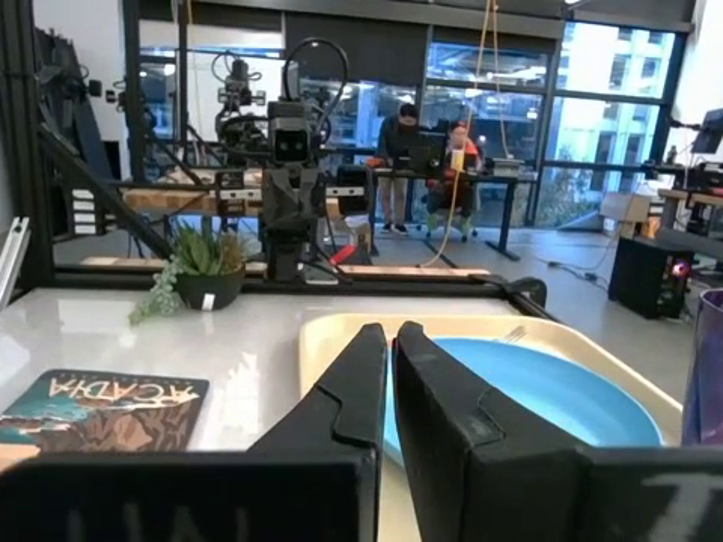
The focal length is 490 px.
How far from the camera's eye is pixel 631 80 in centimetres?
502.8

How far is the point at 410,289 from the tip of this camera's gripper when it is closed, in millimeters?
714

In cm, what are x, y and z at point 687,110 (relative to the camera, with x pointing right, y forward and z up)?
(316.6, 478.9, 155.9)

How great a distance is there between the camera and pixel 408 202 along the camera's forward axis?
454.7 centimetres

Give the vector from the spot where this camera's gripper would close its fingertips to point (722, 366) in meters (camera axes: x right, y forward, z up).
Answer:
(0.224, 0.209, -0.044)

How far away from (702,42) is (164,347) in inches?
229.89

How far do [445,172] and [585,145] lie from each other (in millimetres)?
1908

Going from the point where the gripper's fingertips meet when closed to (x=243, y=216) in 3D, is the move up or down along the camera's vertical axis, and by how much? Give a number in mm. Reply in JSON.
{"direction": "up", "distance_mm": 203}

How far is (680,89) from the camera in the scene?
492.6 cm

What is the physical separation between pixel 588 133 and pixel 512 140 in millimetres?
822

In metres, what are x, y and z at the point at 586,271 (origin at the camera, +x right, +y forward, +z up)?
(1.914, 4.212, -0.005)

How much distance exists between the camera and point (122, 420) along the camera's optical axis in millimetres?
407

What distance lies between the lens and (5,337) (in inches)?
21.75

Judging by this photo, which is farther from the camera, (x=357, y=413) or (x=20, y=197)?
(x=20, y=197)

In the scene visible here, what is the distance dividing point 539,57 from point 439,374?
548.8 cm

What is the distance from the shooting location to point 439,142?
13.849ft

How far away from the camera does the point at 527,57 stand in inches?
189.80

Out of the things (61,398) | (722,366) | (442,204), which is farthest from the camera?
(442,204)

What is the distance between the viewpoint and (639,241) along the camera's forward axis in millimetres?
3475

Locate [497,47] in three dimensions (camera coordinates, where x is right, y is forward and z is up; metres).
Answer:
(1.320, 4.767, 2.172)

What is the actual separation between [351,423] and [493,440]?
0.018 meters

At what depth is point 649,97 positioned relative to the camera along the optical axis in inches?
199.89

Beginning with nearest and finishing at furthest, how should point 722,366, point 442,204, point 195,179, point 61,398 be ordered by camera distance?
1. point 722,366
2. point 61,398
3. point 195,179
4. point 442,204

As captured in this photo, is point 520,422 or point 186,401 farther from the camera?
point 186,401

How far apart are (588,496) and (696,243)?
13.074ft

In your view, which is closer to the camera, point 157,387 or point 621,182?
point 157,387

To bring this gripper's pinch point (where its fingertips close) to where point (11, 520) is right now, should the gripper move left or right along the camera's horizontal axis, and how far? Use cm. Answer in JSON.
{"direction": "left", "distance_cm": 3.4}
